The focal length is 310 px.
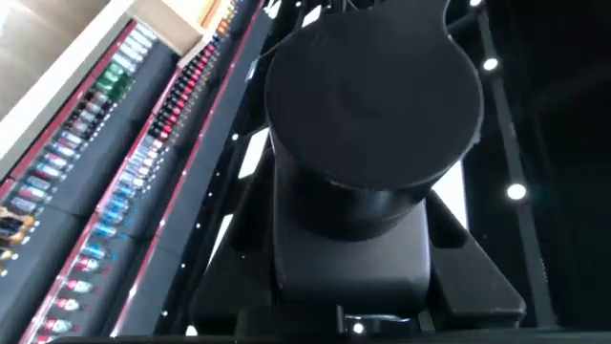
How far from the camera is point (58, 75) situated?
482 mm

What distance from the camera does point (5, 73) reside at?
553 mm
